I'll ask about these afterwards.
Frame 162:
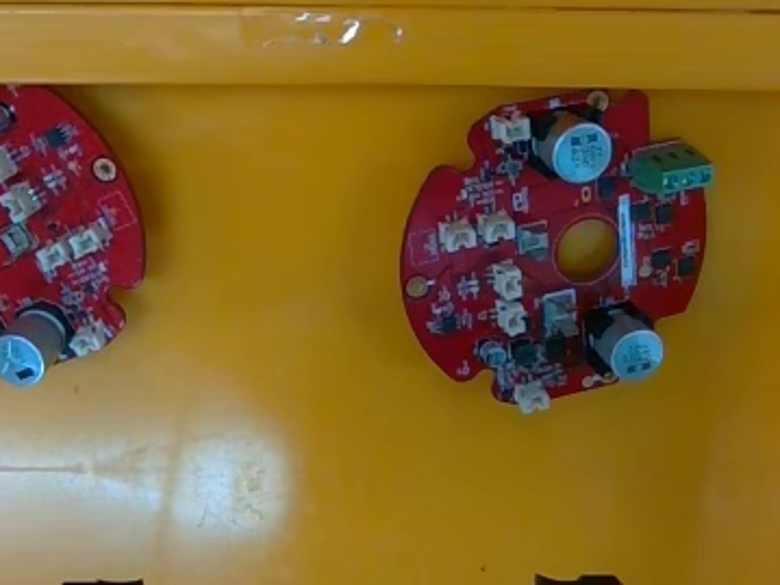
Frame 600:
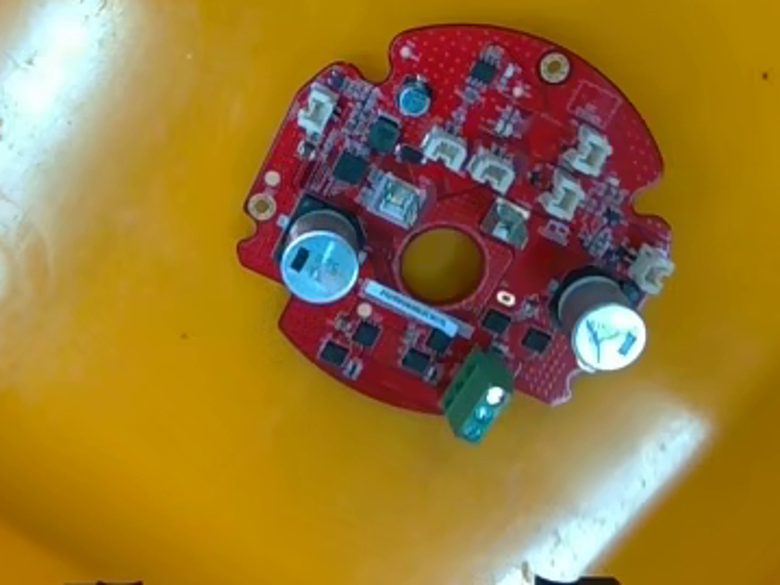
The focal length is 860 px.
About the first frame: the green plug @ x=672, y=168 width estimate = 0.022 metres.
